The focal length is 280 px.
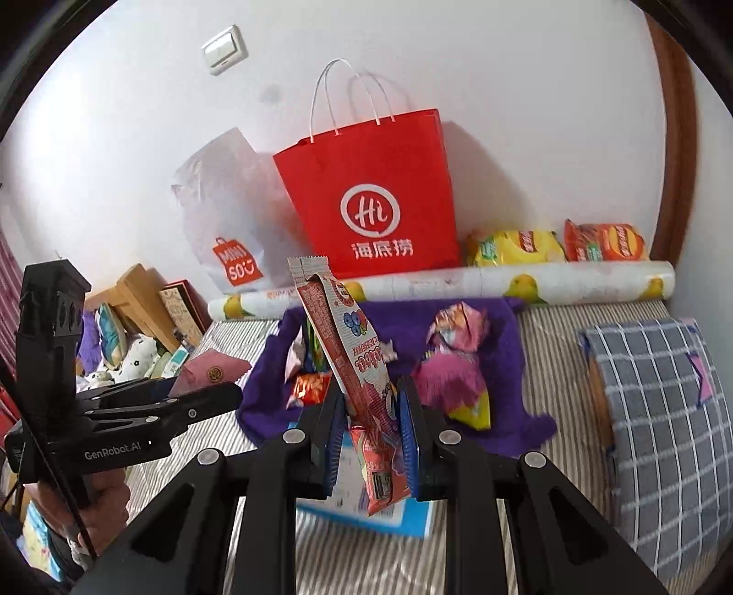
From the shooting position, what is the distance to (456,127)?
362mm

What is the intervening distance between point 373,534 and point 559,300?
1.229 ft

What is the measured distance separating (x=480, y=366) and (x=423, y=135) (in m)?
0.289

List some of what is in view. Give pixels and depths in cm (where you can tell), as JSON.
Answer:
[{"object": "long red-and-white snack stick packet", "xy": [352, 362], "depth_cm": 11.0}, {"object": "pink pack", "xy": [205, 373], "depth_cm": 15.5}, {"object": "plaid cloth", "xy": [659, 412]}]

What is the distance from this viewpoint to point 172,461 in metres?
0.315

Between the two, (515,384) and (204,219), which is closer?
(515,384)

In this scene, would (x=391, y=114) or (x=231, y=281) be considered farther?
(x=231, y=281)

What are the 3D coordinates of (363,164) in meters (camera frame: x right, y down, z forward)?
(-0.011, -0.186, 0.325)

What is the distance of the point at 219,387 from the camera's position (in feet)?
0.491

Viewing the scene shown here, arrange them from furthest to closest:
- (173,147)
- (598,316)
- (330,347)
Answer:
(173,147)
(598,316)
(330,347)

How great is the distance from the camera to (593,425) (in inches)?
8.77

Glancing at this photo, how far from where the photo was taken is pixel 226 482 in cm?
6.1

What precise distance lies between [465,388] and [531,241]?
285 millimetres

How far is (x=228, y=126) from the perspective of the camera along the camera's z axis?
1.348ft

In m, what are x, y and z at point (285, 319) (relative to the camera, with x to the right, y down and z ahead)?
(-0.138, 0.013, 0.434)

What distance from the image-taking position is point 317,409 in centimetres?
9.3

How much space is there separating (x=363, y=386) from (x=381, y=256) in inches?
13.18

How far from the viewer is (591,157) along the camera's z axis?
12.54 inches
